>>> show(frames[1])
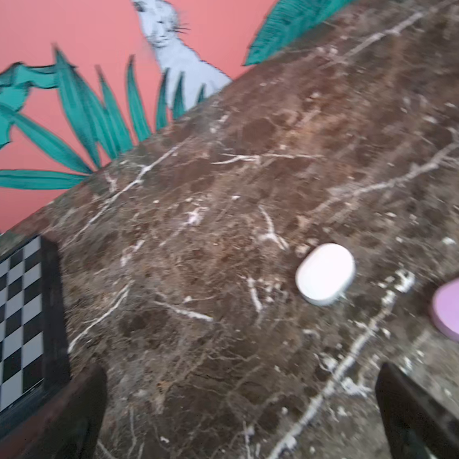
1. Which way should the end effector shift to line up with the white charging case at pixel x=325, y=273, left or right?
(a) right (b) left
(a) right
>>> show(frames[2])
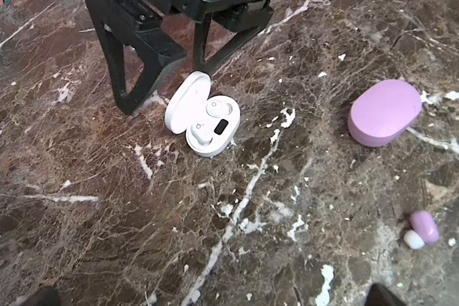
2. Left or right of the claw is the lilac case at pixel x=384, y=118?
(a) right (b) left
(a) right
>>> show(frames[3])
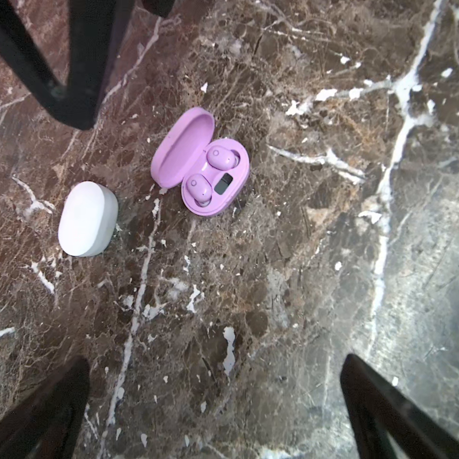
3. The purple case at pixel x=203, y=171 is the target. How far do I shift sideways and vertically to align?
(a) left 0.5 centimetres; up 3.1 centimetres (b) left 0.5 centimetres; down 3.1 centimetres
(a) left 0.5 centimetres; up 3.1 centimetres
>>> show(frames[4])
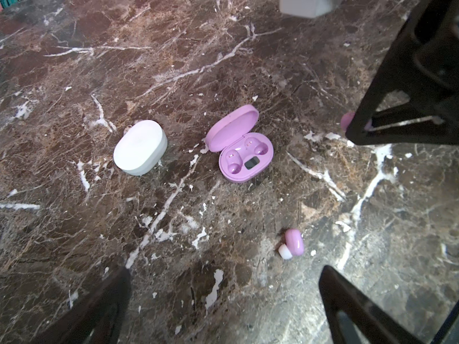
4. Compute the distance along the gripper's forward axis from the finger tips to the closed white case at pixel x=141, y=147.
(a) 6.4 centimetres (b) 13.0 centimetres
(b) 13.0 centimetres
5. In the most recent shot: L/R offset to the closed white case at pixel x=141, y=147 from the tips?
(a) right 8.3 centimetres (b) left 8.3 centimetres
(b) left 8.3 centimetres
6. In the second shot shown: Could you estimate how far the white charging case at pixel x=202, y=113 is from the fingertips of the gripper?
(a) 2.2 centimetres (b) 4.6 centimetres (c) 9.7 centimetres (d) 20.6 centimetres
(d) 20.6 centimetres
